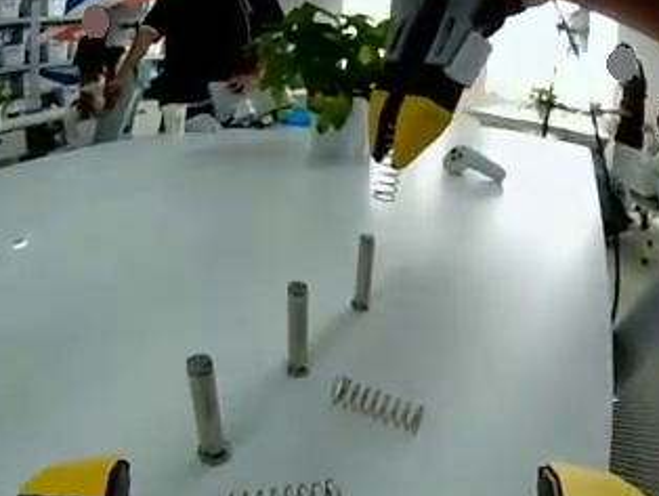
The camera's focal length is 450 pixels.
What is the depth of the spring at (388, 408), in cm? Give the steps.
Actual span ~ 5.5 cm
Edges: (331, 387), (420, 420)
Span in pixels = sqrt((420 - 331)**2 + (420 - 387)**2) = 95 px
Depth = focal length * actual span / span in pixels = 450 * 5.5 / 95 = 26.1 cm
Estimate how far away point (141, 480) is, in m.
0.177
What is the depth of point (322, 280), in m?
0.386
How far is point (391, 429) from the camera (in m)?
0.224
